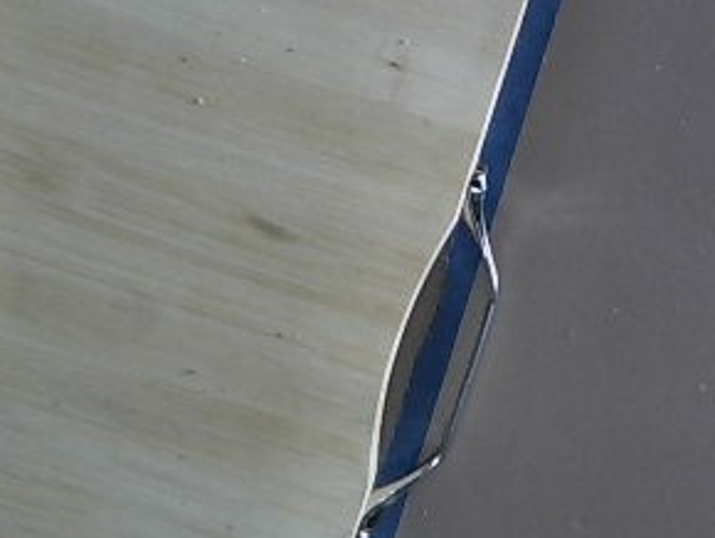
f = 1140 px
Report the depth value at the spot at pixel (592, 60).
32.6 cm
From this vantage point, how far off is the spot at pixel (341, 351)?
34.0 cm
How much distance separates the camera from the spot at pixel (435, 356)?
34.7 cm
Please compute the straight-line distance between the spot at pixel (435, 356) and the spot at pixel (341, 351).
2.9 cm
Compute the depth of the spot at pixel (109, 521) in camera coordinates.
35.7 cm
